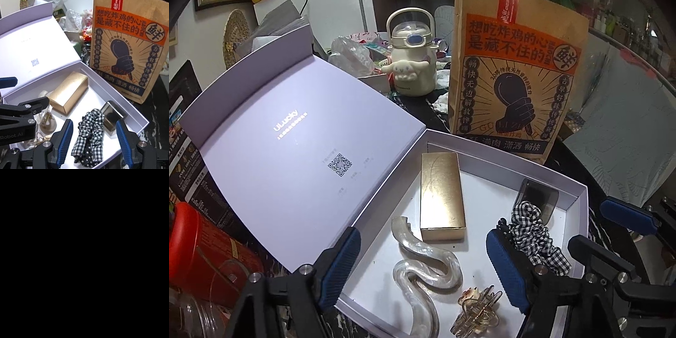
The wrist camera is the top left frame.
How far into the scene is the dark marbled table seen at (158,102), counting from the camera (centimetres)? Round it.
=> Around 25 centimetres.
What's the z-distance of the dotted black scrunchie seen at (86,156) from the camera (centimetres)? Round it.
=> The camera is 15 centimetres from the dotted black scrunchie seen at (86,156).
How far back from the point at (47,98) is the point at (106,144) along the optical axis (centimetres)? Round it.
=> The point at (106,144) is farther by 4 centimetres.
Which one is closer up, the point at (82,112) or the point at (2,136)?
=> Going with the point at (2,136).
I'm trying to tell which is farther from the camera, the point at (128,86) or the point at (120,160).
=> The point at (128,86), it's more distant.
